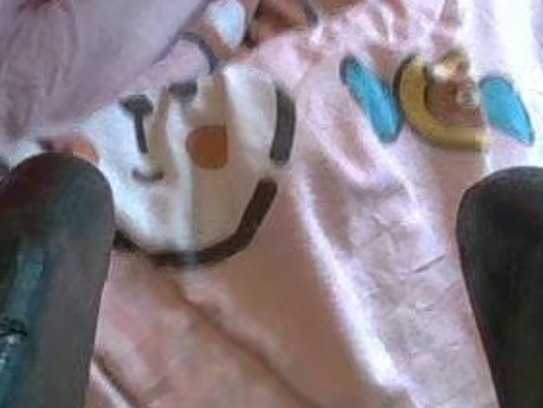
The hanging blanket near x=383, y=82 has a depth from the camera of 45.3 centimeters.
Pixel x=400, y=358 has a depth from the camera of 39.2 centimeters.
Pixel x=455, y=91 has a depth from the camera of 45.6 centimeters.
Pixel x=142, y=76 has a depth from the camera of 46.2 centimeters.
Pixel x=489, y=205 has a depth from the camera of 9.8 centimeters.
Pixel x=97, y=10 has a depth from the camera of 46.6 centimeters.
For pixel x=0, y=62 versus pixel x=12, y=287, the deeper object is pixel x=0, y=62.
